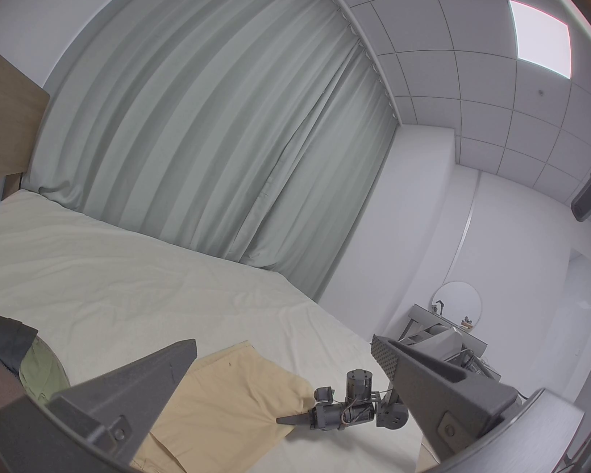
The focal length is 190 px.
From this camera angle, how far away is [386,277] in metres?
2.03

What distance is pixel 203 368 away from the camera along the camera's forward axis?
0.32 metres

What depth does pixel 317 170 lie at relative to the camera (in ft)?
5.32

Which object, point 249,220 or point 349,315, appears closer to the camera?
point 249,220

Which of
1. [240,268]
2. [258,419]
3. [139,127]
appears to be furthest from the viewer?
[240,268]

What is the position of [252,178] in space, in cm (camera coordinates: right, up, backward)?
(-30.0, 41.6, -129.4)

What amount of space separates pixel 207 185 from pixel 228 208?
0.23 meters

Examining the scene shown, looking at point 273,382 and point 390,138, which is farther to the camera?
point 390,138

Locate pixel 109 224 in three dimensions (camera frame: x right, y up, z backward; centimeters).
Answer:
(-97.2, 8.1, -71.3)

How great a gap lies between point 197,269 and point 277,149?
1002 mm

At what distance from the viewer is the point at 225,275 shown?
1.02 meters

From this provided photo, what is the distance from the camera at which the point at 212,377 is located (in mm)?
316

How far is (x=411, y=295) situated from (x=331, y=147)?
206.0 centimetres

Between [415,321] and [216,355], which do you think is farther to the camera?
[415,321]

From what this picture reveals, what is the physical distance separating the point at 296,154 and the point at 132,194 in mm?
1129

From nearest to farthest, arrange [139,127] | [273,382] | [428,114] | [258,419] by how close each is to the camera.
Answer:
[258,419] < [273,382] < [139,127] < [428,114]

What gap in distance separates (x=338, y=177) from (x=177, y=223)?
4.959 feet

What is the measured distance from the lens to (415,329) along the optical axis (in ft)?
6.21

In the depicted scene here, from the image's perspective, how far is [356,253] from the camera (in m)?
2.27

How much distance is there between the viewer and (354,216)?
2.30 m

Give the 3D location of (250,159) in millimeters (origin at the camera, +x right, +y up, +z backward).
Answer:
(-301, 530, -1222)

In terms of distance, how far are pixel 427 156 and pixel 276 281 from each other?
239.4 cm

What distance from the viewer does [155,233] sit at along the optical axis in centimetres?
95.5
